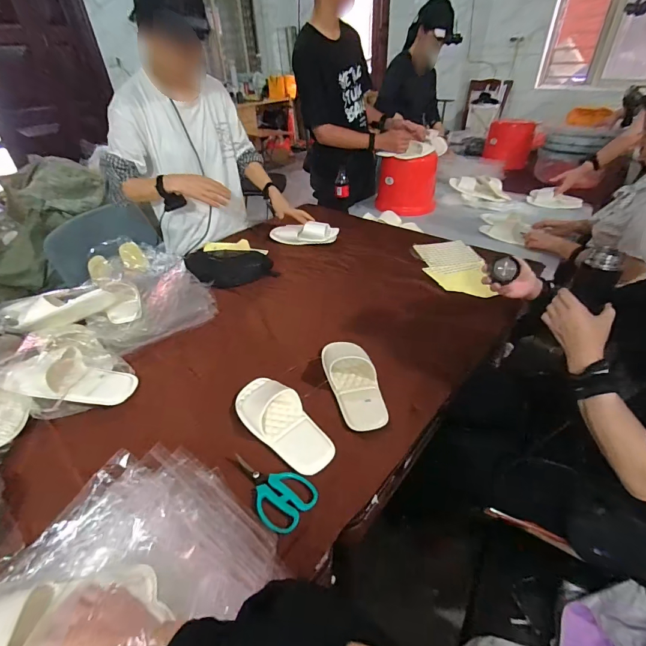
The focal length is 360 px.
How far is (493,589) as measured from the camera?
2.353 ft

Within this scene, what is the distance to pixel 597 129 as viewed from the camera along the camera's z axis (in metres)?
1.970

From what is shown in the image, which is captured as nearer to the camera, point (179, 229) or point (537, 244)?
point (179, 229)

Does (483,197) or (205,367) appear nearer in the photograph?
(205,367)

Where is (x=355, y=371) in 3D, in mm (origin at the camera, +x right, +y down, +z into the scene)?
(67, 99, 730)

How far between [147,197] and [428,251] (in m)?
0.925

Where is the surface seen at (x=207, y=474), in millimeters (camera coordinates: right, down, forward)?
(-185, 243, 572)

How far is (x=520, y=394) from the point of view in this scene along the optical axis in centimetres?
81.0

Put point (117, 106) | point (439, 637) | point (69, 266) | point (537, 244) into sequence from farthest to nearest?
point (69, 266) > point (537, 244) > point (117, 106) > point (439, 637)

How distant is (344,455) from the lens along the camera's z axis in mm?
585

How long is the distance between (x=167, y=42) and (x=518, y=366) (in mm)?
1237

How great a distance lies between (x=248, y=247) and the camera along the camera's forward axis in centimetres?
124.4

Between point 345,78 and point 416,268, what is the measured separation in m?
1.009

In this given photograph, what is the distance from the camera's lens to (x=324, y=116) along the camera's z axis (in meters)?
1.563

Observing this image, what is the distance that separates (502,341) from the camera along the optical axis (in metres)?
0.851

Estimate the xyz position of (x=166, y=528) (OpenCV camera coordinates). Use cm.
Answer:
(-21.7, 28.4, 49.4)

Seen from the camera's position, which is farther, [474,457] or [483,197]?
[483,197]

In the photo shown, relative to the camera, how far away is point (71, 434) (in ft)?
2.140

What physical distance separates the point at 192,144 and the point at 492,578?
4.584 feet

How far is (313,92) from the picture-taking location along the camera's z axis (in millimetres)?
1521

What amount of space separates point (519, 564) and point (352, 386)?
0.495m

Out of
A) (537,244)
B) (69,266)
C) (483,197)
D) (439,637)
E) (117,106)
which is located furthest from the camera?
(483,197)

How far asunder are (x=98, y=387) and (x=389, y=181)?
1422 mm
